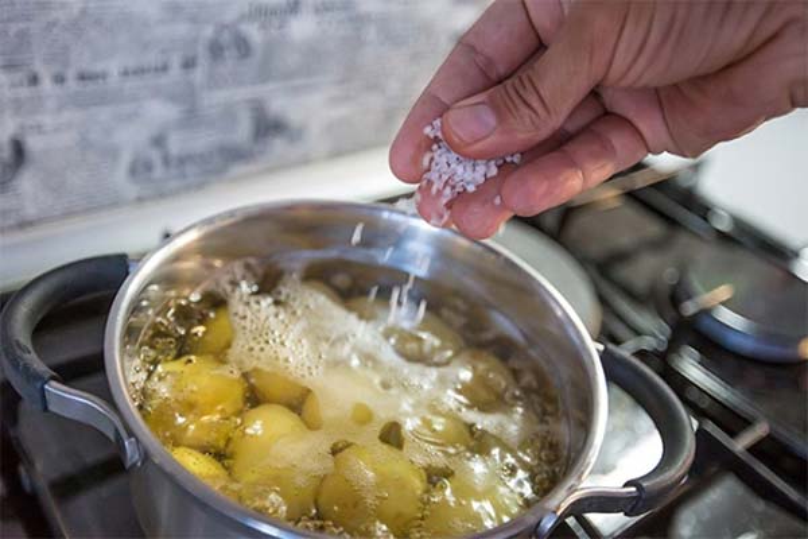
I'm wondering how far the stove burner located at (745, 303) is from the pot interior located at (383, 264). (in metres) 0.205 m.
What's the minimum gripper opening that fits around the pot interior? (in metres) 0.203 m.
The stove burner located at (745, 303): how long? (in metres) 0.076 m.
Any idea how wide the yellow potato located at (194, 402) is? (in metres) 0.041 m.
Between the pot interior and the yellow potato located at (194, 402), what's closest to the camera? The yellow potato.
